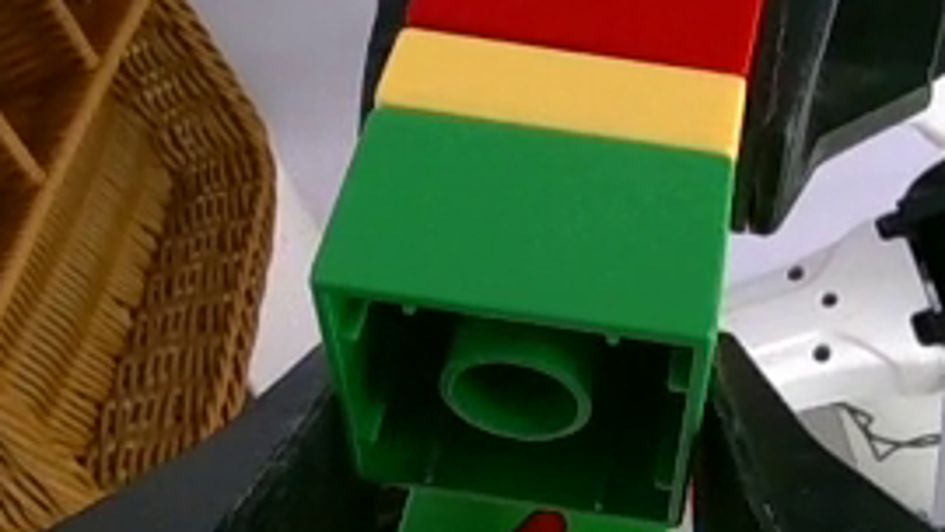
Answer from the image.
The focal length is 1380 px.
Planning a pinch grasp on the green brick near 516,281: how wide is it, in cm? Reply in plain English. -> I'd estimate 3.0 cm.
